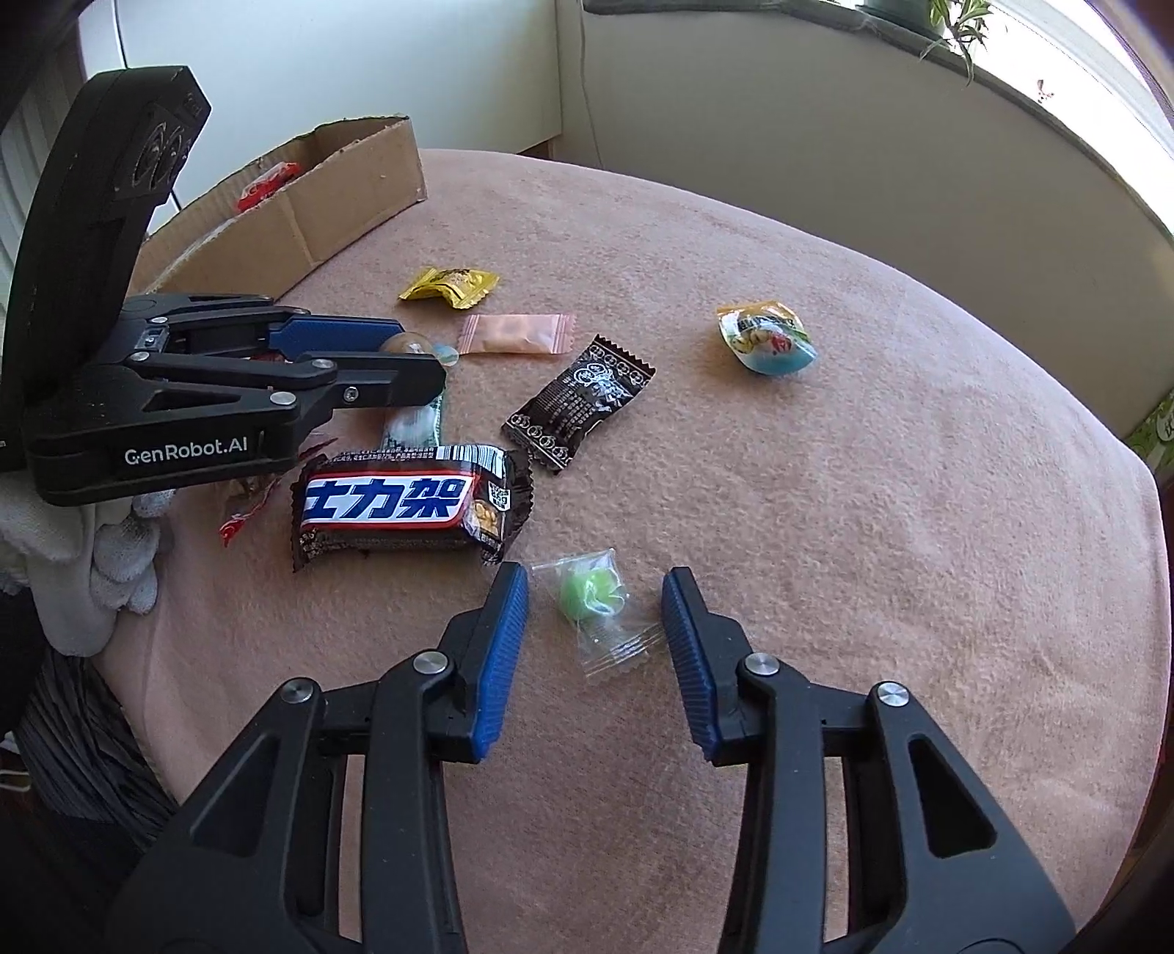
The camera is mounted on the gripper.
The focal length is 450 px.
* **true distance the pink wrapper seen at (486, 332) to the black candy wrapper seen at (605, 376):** 5.6 centimeters.
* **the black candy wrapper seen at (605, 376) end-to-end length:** 5.2 centimeters.
